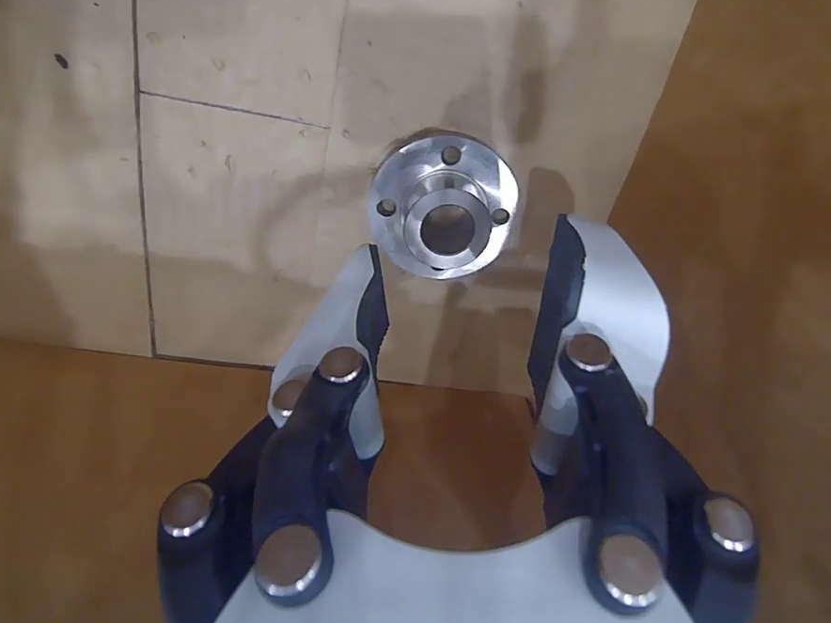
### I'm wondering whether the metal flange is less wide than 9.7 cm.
yes

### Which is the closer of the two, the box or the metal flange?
the box

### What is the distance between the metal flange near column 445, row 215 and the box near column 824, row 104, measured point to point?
11.7 cm

